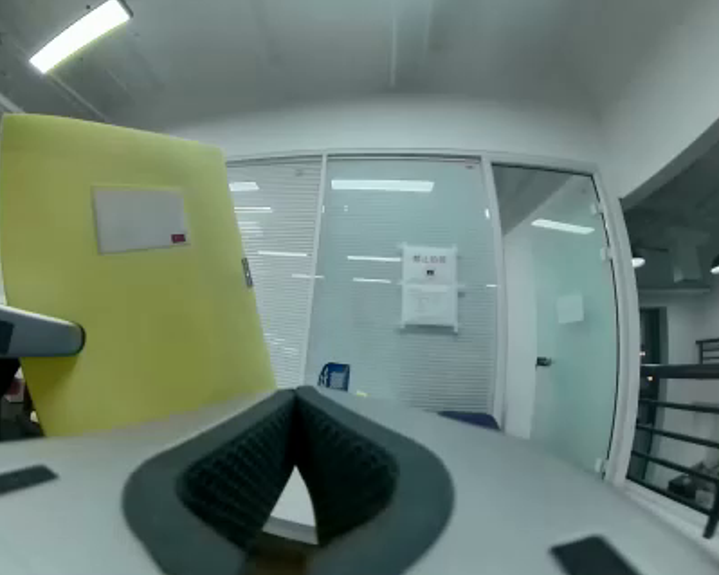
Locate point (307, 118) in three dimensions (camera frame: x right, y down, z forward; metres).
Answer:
(-0.360, -1.324, 1.850)

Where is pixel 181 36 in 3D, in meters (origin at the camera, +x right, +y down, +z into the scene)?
(-1.564, -2.392, 1.554)

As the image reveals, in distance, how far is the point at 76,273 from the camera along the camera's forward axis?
0.436 feet

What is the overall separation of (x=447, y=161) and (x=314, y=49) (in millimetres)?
1583

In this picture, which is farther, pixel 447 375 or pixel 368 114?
pixel 368 114

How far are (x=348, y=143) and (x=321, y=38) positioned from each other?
1.13m

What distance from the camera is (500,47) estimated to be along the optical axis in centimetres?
185.9

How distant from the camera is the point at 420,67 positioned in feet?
6.20

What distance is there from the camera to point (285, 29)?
66.03 inches

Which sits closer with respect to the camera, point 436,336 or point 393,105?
point 436,336

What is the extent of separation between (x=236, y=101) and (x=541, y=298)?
2.83m

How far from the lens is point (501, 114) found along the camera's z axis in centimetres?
179.1

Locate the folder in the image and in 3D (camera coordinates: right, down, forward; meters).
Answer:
(132, 271), at (-0.173, -0.008, 0.162)

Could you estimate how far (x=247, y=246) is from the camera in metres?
1.68

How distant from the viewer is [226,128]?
1.88 m

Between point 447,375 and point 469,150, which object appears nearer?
point 447,375

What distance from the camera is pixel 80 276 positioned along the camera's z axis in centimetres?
13.5

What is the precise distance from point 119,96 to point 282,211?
115.13 inches
